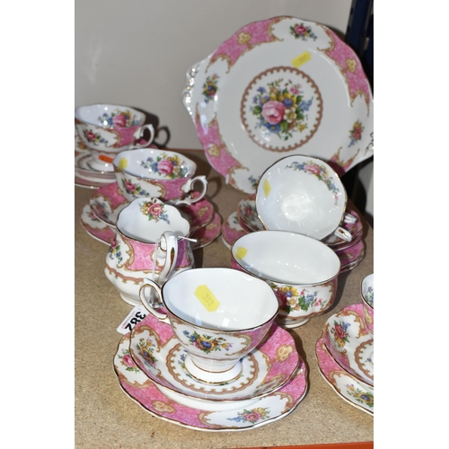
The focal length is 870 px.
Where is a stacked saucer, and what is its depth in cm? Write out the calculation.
Pixel: (202, 400)
Edges: (114, 369), (306, 391)
Size in pixels = √((306 - 114)² + (391 - 369)²) = 193 px
Real size ≈ 16.1 cm
Distance from the camera = focal length · real size / size in pixels = 870 · 16.1 / 193 = 72.6 cm
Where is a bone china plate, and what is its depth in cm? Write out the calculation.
Pixel: (279, 101)
Edges: (186, 108), (371, 93)
Size in pixels = √((371 - 186)² + (108 - 93)²) = 186 px
Real size ≈ 23.3 cm
Distance from the camera = focal length · real size / size in pixels = 870 · 23.3 / 186 = 109.0 cm
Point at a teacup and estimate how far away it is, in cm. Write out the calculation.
Pixel: (214, 318)
Edges: (144, 282), (260, 341)
Size in pixels = √((260 - 144)² + (341 - 282)²) = 130 px
Real size ≈ 11.3 cm
Distance from the camera = focal length · real size / size in pixels = 870 · 11.3 / 130 = 75.6 cm
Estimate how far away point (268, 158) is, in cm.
111.3
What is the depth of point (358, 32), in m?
1.133
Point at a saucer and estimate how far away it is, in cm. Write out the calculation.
Pixel: (200, 415)
Edges: (119, 384), (294, 409)
Size in pixels = √((294 - 119)² + (409 - 384)²) = 177 px
Real size ≈ 14.4 cm
Distance from the camera = focal length · real size / size in pixels = 870 · 14.4 / 177 = 70.8 cm
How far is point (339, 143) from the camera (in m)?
1.092
